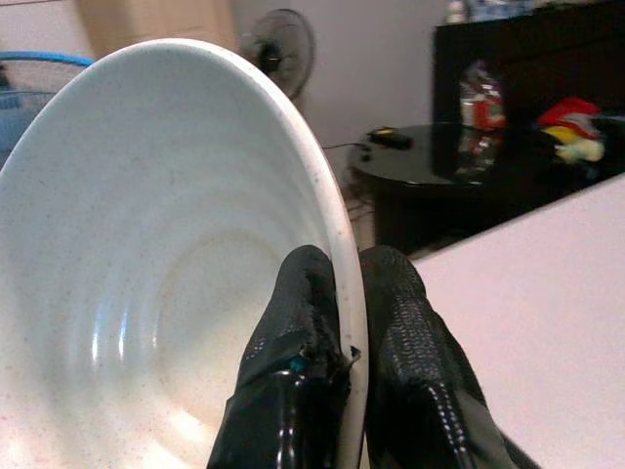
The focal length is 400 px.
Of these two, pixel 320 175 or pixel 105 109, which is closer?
pixel 320 175

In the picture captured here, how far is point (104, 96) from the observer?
120mm

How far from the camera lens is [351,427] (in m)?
0.063

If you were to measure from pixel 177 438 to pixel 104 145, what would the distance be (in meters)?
0.102

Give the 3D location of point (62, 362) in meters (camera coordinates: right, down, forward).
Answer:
(-0.093, 0.049, 0.146)

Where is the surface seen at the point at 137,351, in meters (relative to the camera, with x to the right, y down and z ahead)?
(-0.064, 0.044, 0.145)

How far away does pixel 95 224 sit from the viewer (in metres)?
0.147

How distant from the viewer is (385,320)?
0.210 feet

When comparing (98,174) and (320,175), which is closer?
(320,175)

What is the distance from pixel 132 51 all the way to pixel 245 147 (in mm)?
40

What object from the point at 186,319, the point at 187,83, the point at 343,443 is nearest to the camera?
the point at 343,443

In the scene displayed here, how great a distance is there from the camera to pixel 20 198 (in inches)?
5.37

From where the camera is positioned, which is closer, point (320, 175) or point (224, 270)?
point (320, 175)

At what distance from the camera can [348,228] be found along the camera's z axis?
7.3cm

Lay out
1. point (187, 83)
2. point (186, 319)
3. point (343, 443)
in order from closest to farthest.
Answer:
point (343, 443) → point (187, 83) → point (186, 319)

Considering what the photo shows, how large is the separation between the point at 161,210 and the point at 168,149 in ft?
0.079

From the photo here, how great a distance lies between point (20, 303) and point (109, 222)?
44mm

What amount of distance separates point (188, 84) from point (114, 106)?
3.3 cm

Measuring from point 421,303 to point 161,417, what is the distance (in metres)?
0.113

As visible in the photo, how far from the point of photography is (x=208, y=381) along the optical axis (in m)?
0.131

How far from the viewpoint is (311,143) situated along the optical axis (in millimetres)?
75

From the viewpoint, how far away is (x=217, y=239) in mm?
135

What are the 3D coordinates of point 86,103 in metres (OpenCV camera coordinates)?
(-0.070, -0.040, 0.122)
